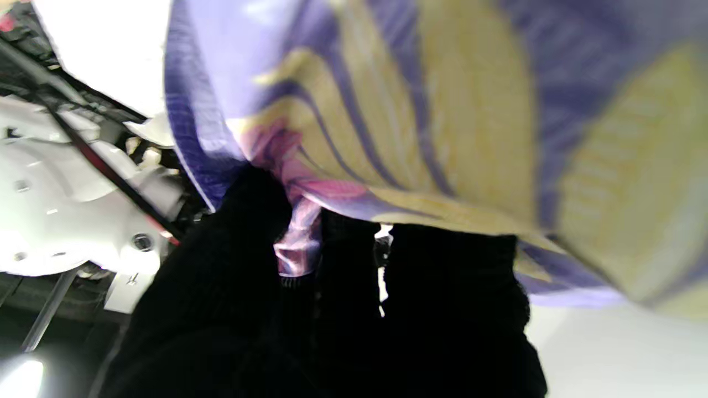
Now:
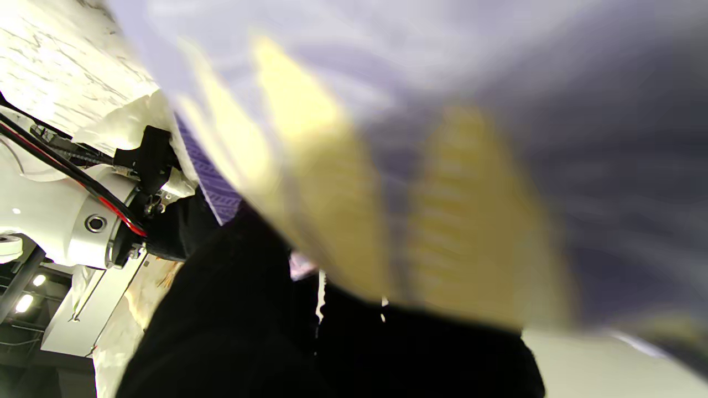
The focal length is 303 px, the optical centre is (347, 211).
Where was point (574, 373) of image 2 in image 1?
[642, 349]
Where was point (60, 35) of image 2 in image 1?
out of view
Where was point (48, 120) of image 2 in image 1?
[103, 89]
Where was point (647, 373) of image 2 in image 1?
out of view
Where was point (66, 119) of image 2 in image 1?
[120, 86]
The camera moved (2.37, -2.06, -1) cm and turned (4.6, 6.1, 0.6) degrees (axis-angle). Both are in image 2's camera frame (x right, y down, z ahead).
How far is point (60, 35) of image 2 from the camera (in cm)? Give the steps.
Same point in image 1: out of view, so can't triangulate
Depth ≈ 29.5 cm
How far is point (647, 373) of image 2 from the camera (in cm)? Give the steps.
Same point in image 1: out of view, so can't triangulate
Depth ≈ 36.1 cm
